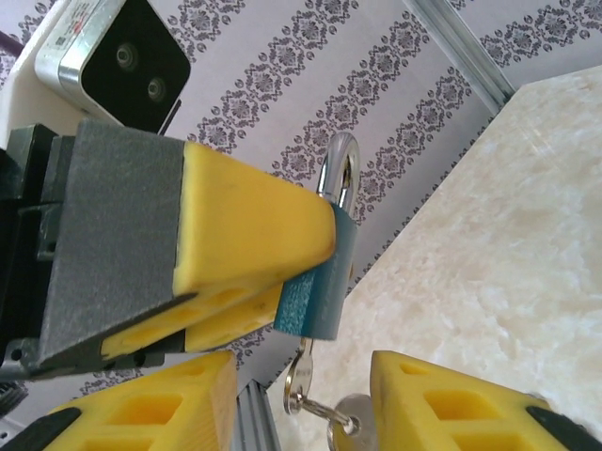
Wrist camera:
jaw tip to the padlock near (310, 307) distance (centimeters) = 1.7
